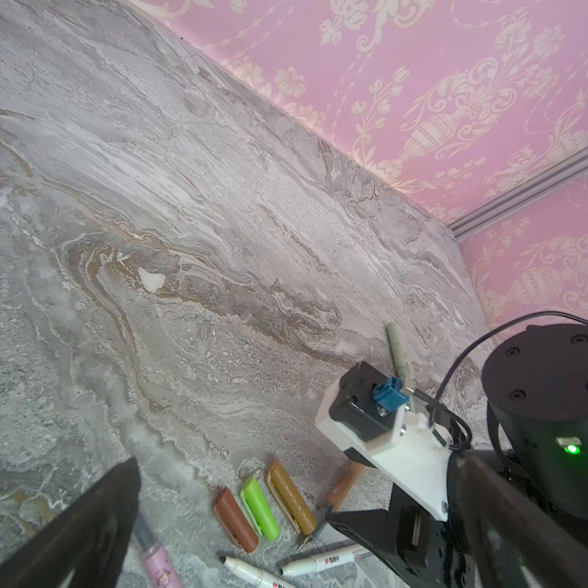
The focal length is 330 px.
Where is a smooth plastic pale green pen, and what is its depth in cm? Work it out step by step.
Location: (252, 497)
Edges: (245, 483), (272, 540)
Size in pixels = √((272 - 245)² + (540 - 483)²) = 63 px
Actual size ≈ 4.3 cm
Depth = focal length × actual size / size in pixels = 330 × 4.3 / 63 = 22.5 cm
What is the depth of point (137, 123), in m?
0.31
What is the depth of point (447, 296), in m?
0.65
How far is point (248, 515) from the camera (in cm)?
24.0
